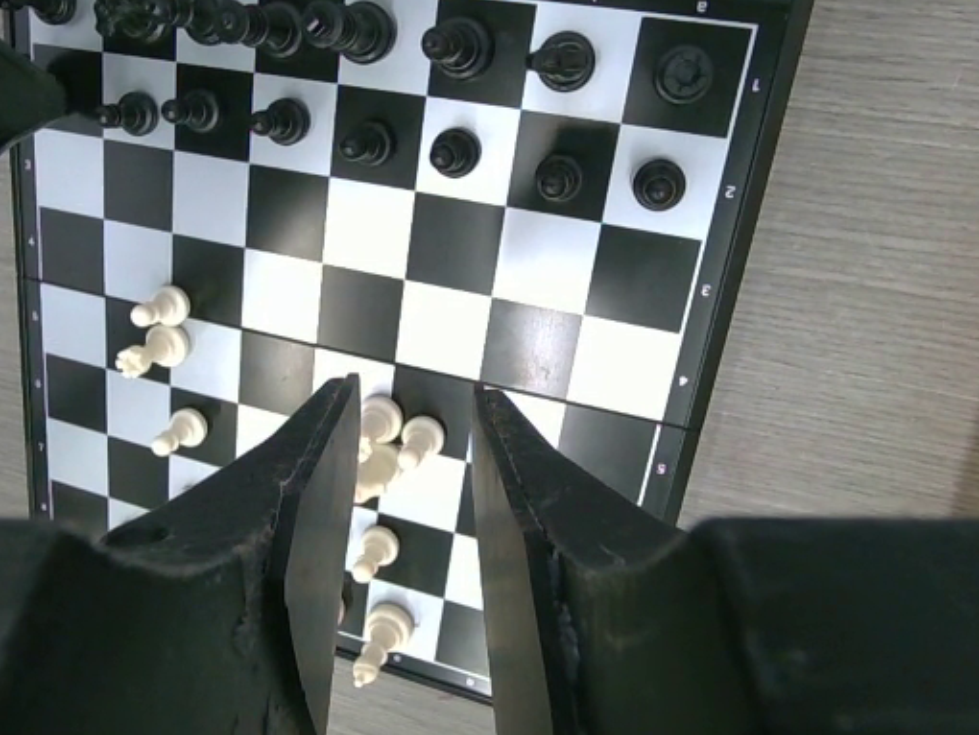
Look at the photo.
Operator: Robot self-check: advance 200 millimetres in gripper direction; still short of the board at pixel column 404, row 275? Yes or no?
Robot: no
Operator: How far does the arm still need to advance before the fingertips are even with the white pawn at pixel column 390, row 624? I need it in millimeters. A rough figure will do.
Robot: 15
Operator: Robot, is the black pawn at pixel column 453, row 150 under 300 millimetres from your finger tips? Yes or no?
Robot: yes
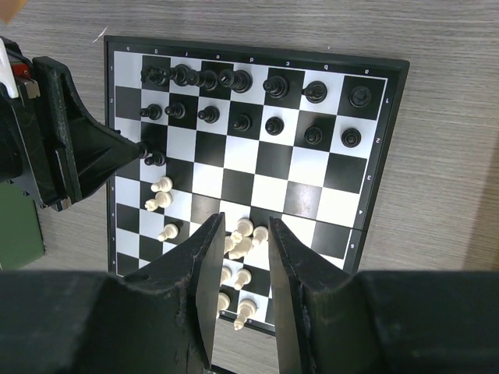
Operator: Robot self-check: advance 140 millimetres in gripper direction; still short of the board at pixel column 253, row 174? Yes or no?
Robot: no
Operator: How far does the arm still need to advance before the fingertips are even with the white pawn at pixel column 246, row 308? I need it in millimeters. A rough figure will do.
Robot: 25
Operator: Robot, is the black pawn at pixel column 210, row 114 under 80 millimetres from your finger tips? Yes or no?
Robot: no
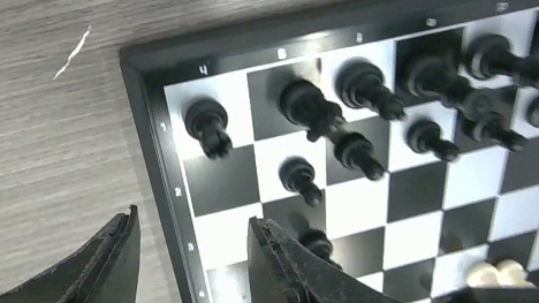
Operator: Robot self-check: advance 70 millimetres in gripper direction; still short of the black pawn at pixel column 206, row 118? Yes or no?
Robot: no
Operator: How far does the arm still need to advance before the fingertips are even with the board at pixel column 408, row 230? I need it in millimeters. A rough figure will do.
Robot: 43
